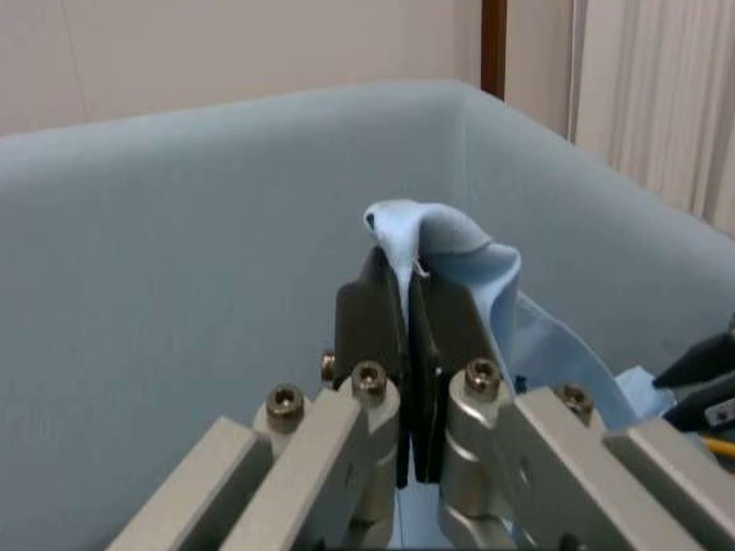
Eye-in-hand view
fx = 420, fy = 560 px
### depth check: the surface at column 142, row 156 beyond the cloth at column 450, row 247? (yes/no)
Yes

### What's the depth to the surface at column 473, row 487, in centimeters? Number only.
9.5

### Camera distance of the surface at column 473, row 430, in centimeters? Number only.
9.1

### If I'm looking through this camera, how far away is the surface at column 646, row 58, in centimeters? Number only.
97.9

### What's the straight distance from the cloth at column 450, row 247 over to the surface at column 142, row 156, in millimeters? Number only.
465

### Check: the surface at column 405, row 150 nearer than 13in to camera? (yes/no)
No

